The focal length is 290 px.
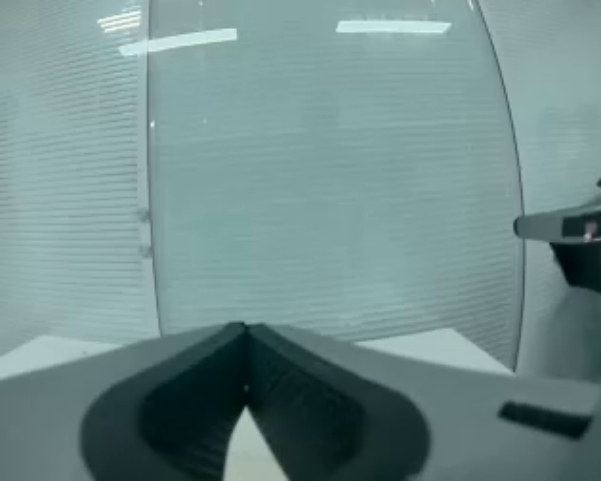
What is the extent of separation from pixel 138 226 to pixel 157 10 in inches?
25.76

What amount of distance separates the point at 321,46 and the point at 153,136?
52.9 cm

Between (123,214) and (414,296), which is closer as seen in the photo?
(123,214)

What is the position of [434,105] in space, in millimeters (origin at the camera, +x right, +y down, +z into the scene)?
(389, -361, 734)

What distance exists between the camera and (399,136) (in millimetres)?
733

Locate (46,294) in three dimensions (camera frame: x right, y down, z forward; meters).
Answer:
(-0.748, 0.203, 0.681)

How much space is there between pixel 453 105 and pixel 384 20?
0.322m

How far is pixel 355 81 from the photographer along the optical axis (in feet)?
2.305

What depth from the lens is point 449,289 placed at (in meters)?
0.797

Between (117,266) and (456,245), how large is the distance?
932 mm

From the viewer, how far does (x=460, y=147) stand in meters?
0.756

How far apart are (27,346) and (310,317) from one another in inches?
31.58

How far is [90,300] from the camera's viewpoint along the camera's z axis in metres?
0.696

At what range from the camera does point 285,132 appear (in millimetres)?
701

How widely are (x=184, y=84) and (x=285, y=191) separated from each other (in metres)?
0.405

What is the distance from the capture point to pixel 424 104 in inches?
28.74

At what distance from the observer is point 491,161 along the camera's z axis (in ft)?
2.533

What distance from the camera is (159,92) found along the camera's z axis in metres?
0.650

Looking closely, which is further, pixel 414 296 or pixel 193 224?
pixel 414 296

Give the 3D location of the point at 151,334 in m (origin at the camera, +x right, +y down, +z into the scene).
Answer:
(-0.392, 0.272, 0.720)
